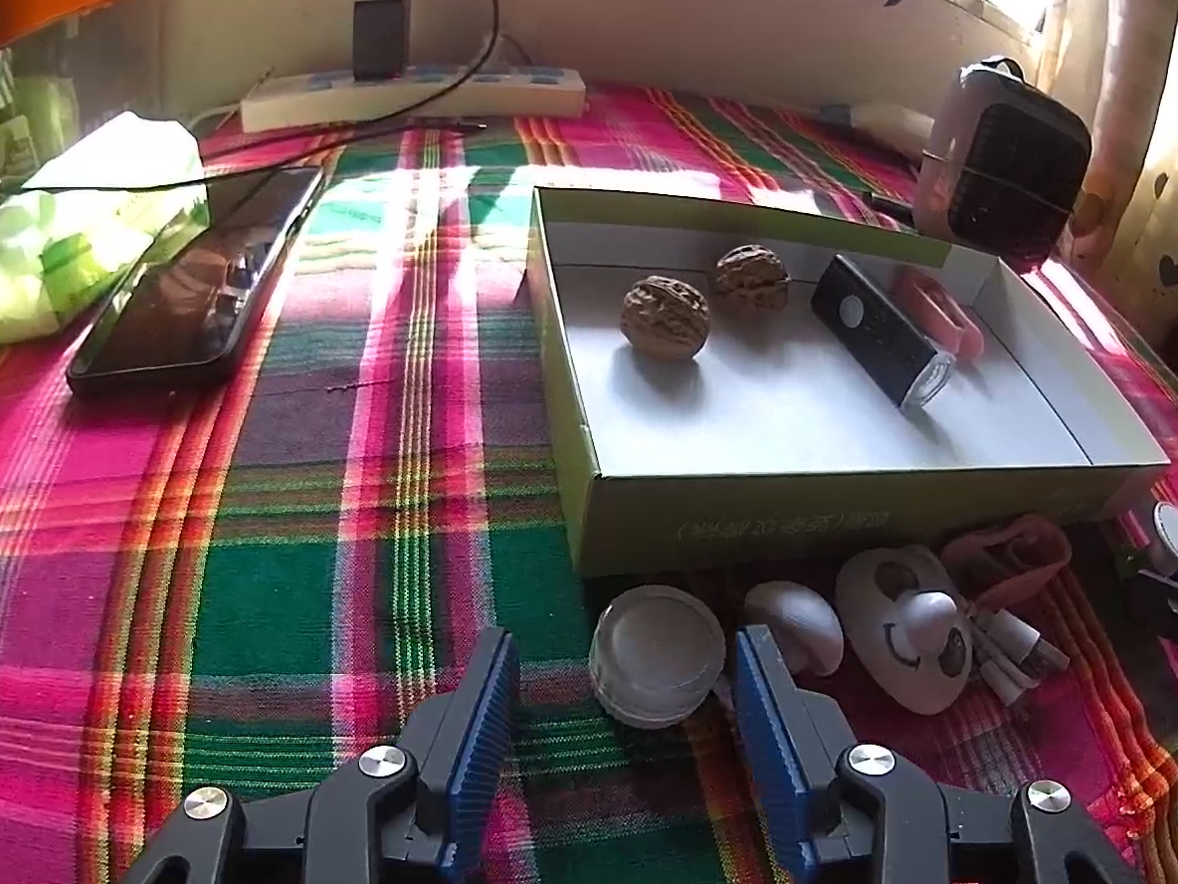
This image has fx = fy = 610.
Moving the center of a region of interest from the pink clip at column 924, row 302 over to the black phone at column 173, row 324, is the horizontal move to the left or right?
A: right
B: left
B
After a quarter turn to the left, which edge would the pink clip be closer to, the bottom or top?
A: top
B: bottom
A
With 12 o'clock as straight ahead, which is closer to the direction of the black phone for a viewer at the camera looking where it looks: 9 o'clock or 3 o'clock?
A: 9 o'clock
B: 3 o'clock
A
